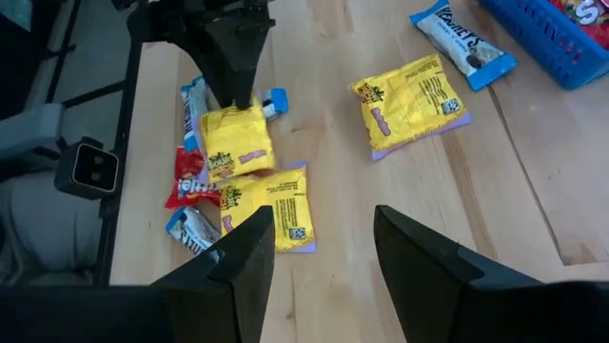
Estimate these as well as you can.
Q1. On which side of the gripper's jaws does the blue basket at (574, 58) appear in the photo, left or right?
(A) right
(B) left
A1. (A) right

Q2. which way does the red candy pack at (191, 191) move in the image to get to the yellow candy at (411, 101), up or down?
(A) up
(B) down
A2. (A) up

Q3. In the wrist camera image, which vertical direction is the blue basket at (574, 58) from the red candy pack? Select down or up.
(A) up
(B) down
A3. (A) up

